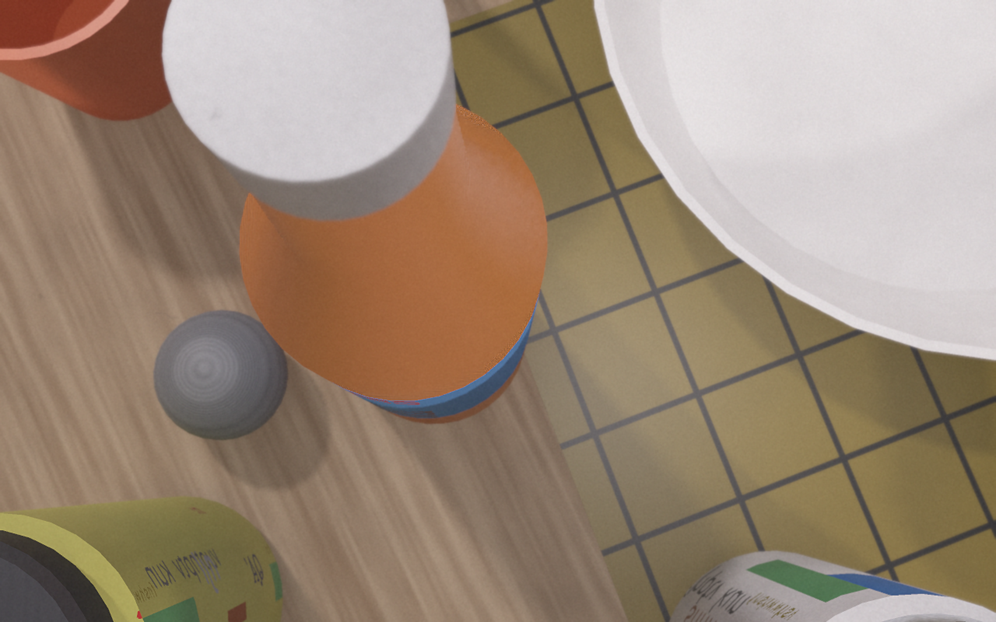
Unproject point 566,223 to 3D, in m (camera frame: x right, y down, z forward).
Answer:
(0.023, -0.029, 0.341)

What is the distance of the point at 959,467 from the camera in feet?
1.080

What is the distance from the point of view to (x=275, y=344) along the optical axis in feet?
1.019

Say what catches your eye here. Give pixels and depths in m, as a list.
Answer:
- ball (220,375): 0.294 m

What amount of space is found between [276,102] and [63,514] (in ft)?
0.472

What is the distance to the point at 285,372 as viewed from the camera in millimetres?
313

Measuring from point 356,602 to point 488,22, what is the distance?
19.8 centimetres

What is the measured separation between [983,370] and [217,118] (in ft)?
0.977

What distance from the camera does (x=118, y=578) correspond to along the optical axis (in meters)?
0.199

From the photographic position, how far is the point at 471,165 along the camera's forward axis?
162mm

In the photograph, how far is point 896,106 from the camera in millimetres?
343

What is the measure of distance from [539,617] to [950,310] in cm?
16.0

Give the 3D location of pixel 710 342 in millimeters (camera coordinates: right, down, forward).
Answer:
(70, 10, 335)

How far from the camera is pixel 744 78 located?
0.345 metres

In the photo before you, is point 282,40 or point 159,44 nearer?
point 282,40

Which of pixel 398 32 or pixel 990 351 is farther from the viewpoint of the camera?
pixel 990 351

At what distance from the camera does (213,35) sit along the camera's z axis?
10.7 cm
